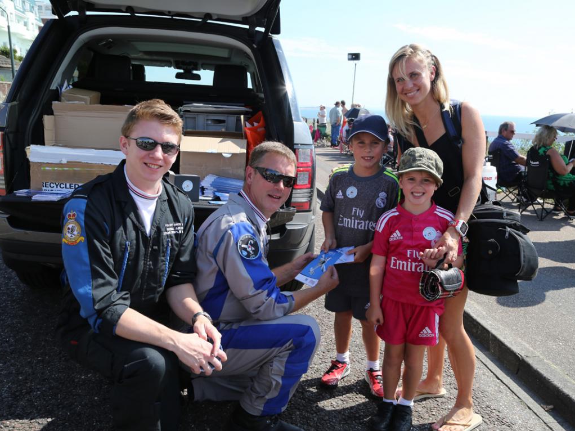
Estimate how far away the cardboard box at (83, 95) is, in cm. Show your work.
Opposite edges: (61, 94), (100, 98)
True size ≈ 31.4 cm
Size in the image = √((100 − 61)² + (98 − 94)²) = 39 px
Focal length ≈ 480 px
Distance from the camera = focal length × true size / size in the image = 480 × 31.4 / 39 = 386.5 cm
